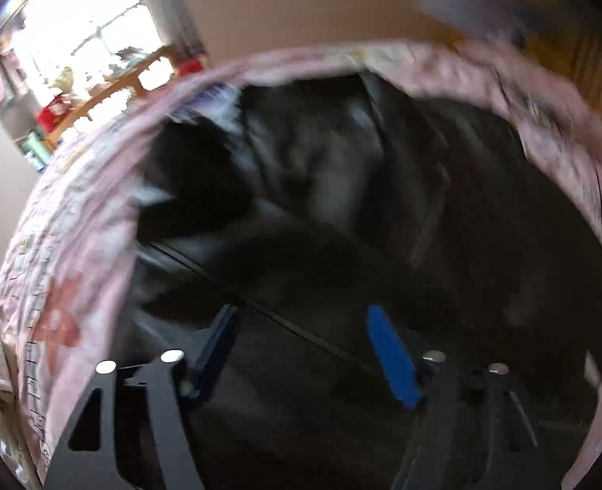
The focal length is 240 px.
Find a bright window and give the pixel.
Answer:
[84,43]

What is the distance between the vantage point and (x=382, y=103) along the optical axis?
255mm

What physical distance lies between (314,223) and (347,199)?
38 mm

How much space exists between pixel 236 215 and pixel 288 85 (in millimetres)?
228

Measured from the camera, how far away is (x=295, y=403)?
0.13m

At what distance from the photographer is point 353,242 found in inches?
7.21

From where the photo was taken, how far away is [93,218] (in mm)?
258

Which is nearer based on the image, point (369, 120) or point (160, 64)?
point (369, 120)

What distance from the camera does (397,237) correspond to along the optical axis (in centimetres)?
18.1

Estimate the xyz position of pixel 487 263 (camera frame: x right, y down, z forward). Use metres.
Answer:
(0.153, 0.015, 0.156)

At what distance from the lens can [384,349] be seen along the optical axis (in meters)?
0.09

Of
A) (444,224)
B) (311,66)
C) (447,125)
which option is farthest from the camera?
(311,66)

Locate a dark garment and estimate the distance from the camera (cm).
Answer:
(338,205), 20.0 cm

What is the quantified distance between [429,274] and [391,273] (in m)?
0.03

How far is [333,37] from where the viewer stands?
2.745ft

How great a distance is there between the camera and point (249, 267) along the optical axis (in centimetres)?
18.0

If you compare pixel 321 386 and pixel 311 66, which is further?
pixel 311 66

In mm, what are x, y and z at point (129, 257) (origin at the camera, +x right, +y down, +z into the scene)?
(-180, 13, 209)

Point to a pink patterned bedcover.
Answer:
[61,268]

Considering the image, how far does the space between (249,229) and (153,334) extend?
119 mm
